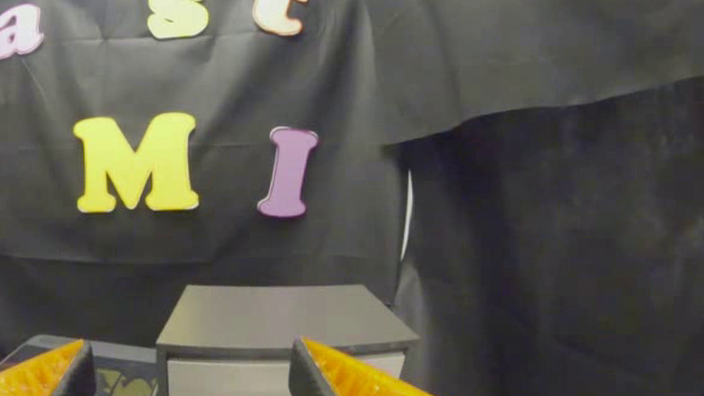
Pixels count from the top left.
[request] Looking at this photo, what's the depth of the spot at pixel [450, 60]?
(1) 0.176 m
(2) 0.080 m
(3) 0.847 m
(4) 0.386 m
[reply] (3) 0.847 m
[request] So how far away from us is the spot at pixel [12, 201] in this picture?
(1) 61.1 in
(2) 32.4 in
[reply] (2) 32.4 in
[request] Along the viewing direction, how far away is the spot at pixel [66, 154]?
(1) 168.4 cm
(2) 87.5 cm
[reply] (2) 87.5 cm
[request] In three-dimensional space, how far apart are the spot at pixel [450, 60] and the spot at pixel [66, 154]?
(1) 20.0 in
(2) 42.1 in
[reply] (2) 42.1 in
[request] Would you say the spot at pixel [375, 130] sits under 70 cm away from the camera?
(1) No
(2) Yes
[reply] (1) No
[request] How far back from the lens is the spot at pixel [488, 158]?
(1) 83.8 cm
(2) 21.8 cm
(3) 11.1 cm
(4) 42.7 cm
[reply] (1) 83.8 cm
